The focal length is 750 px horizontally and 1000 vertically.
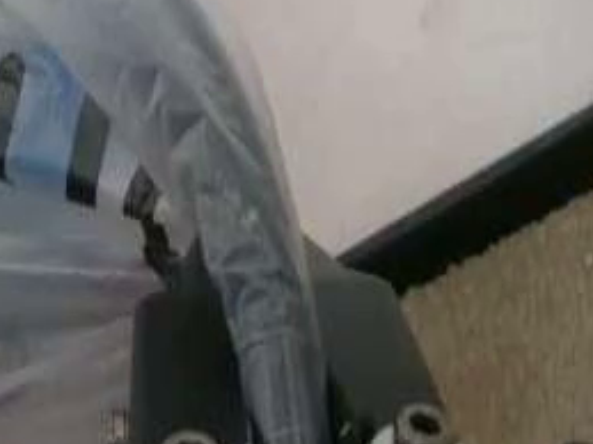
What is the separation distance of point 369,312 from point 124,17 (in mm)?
50

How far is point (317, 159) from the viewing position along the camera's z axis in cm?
50.4

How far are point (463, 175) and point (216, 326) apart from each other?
462 mm

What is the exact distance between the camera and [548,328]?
20.77 inches

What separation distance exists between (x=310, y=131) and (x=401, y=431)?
410 mm

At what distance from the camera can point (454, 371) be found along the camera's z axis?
0.528m

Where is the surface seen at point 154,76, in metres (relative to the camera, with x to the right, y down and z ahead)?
(-0.022, -0.017, 0.112)

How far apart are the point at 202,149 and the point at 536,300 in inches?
18.58

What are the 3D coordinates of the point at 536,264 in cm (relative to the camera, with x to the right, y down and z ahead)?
(16.4, 2.3, 55.9)

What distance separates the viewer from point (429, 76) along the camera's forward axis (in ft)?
1.659

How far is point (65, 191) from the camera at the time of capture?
13.9 cm

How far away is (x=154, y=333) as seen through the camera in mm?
104

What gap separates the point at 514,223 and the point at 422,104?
0.369 ft

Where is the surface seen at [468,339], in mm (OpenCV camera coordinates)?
(115, 61, 540)

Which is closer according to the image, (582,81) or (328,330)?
(328,330)

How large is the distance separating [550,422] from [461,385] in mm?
57

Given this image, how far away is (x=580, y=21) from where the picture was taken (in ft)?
1.729

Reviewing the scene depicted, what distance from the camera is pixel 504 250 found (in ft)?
1.877

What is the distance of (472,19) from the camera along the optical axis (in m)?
0.499

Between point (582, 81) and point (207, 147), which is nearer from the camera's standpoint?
point (207, 147)
